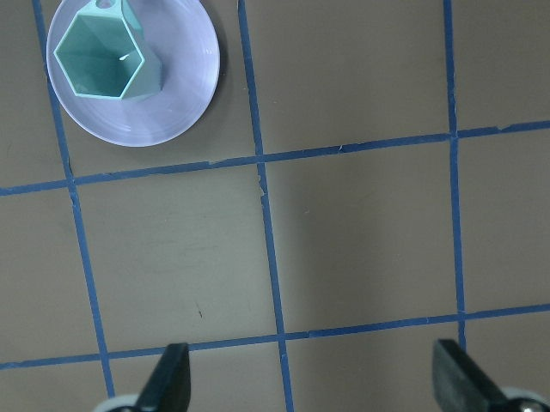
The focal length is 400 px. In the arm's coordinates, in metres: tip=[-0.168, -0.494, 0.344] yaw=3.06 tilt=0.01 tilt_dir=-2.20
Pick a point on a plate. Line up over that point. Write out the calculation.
Plate: at (178, 27)
Spot straight below the gripper: (288, 223)
Gap right in the picture ≈ -0.127 m
Gap up in the picture ≈ 0.239 m
Picture right, in the arm's axes = (cos(yaw), sin(yaw)) = (cos(3.06), sin(3.06)) = (-0.997, 0.082)
Picture up, in the arm's axes = (-sin(yaw), cos(yaw)) = (-0.082, -0.997)
Move = gap right × picture right + gap up × picture up = -0.127 × (-0.997, 0.082) + 0.239 × (-0.082, -0.997) = (0.107, -0.249) m
New position = tip + move = (-0.168, -0.494) + (0.107, -0.249) = (-0.061, -0.743) m
Length of the move = √(0.107² + (-0.249)²) = 0.271 m
Already lined up (within 0.02 m)? 0.271 ≥ 0.02, so no
